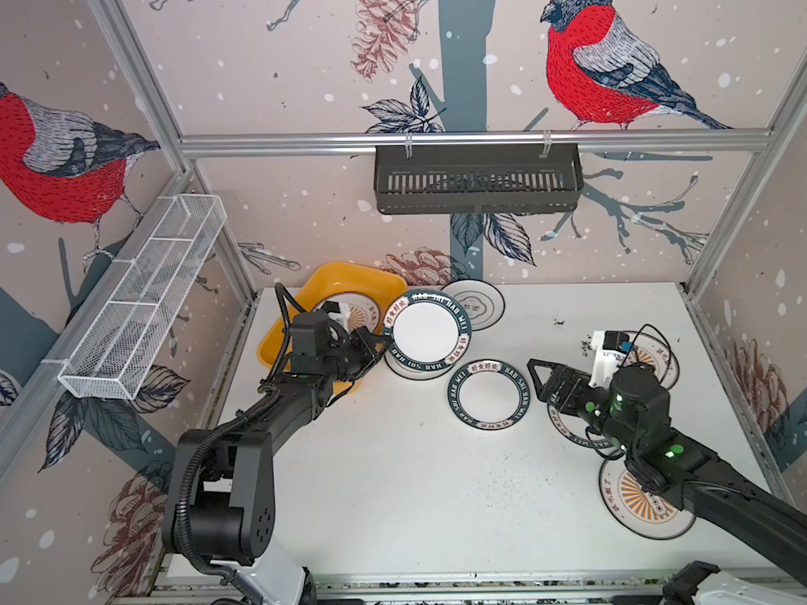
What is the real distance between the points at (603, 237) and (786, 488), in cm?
66.1
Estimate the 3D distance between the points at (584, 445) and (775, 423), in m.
0.410
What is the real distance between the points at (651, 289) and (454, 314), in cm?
58.4
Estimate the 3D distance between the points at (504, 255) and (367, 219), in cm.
35.9
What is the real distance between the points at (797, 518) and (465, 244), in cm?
86.1
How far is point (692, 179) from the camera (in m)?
1.038
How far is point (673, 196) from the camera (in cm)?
107.1
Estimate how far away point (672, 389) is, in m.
1.011
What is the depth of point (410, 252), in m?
1.187
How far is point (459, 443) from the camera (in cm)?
96.1
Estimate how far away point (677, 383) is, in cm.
102.3
